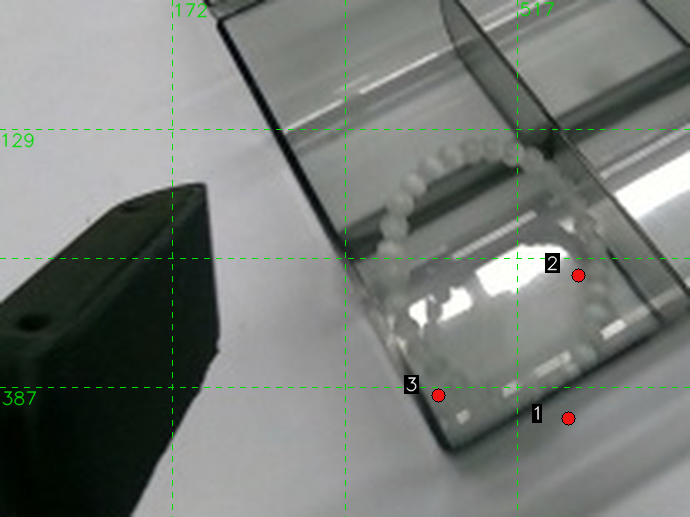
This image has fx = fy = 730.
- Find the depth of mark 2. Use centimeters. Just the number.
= 17.7
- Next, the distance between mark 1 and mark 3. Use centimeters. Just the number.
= 3.1
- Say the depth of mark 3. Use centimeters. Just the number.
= 16.9
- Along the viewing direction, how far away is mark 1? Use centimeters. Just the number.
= 16.6
